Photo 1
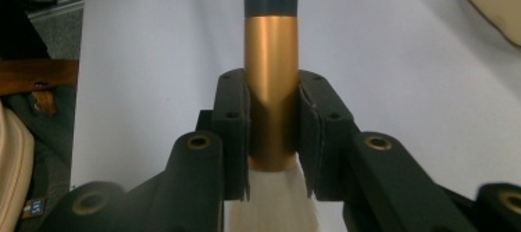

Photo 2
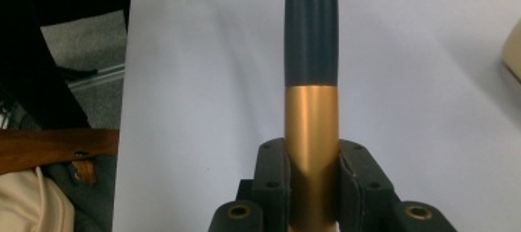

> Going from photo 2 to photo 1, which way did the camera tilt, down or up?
down
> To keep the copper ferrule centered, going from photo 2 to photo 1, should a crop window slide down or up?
up
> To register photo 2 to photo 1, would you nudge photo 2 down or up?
up
